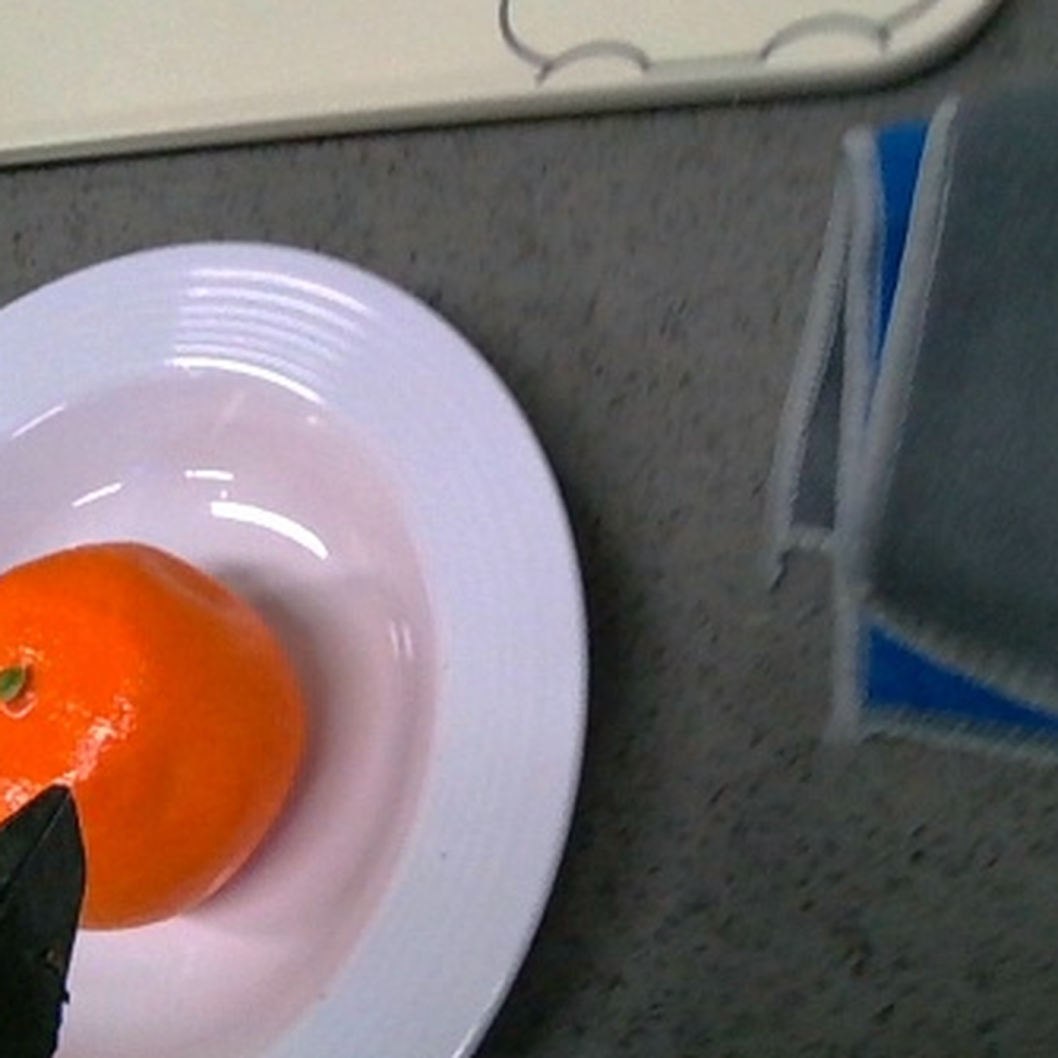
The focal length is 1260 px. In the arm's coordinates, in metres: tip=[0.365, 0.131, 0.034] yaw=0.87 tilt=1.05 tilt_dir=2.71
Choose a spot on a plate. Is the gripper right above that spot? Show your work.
Plate: at (484, 623)
Spot straight below the gripper: (842, 1012)
Gap right in the picture ≈ -0.051 m
Gap up in the picture ≈ 0.065 m
Picture right, in the arm's axes = (cos(yaw), sin(yaw)) = (cos(0.87), sin(0.87)) = (0.645, 0.764)
Picture up, in the arm's axes = (-sin(yaw), cos(yaw)) = (-0.764, 0.645)
Move = gap right × picture right + gap up × picture up = -0.051 × (0.645, 0.764) + 0.065 × (-0.764, 0.645) = (-0.083, 0.003) m
Goal = tip + move = (0.365, 0.131) + (-0.083, 0.003) = (0.282, 0.134) m
Length of the move = √((-0.083)² + 0.003²) = 0.083 m
Lined up (within 0.02 m)? 0.083 ≥ 0.02, so no
